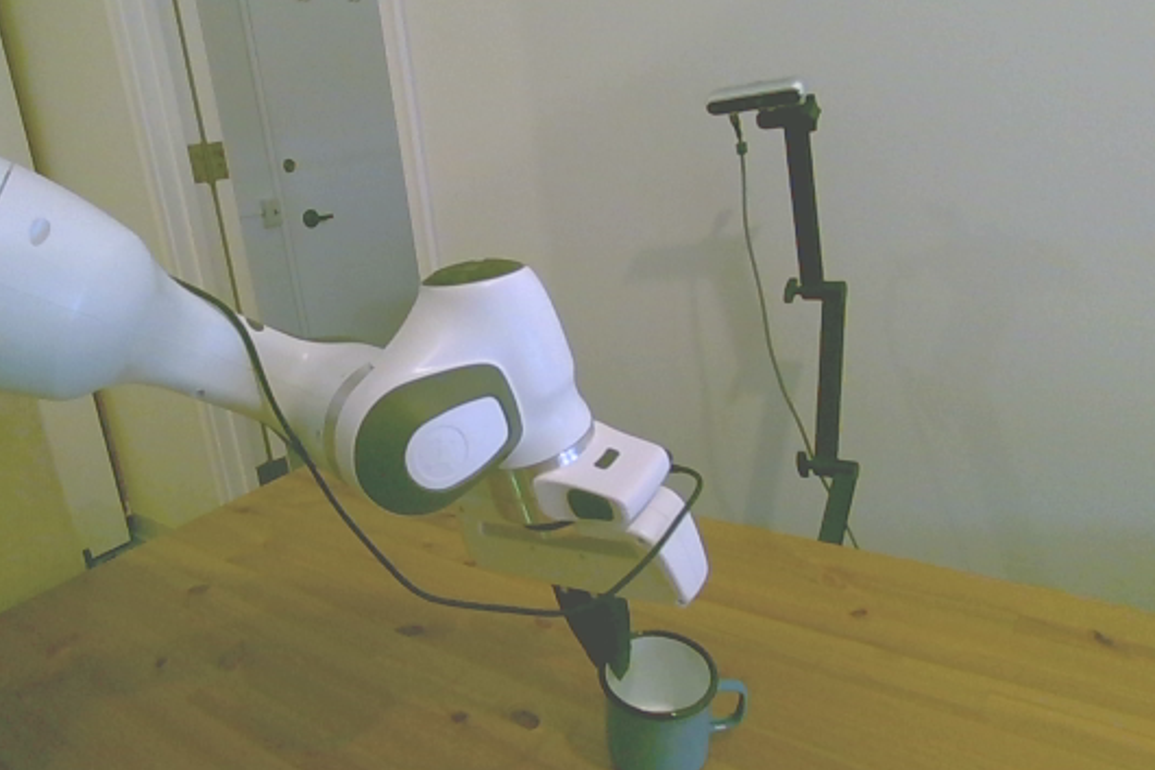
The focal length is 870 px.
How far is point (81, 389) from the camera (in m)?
0.438
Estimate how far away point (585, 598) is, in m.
0.656
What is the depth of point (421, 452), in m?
0.508
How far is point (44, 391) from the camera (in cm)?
42.6
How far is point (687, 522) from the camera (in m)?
0.578
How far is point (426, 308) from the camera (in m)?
0.545
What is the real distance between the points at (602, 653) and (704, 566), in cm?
13.6
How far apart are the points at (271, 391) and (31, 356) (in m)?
0.199
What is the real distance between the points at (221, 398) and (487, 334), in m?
0.182
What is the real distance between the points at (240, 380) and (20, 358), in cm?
18.0
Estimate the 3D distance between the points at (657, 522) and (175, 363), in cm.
32.1
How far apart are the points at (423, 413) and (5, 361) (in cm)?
21.5
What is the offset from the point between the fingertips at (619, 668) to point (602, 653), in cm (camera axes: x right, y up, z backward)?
-1.6, 1.7, 1.3
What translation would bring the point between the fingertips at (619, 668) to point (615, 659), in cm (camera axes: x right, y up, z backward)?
-0.7, 1.5, 2.1
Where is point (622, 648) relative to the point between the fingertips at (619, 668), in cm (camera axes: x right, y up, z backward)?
-0.2, 2.3, 2.2
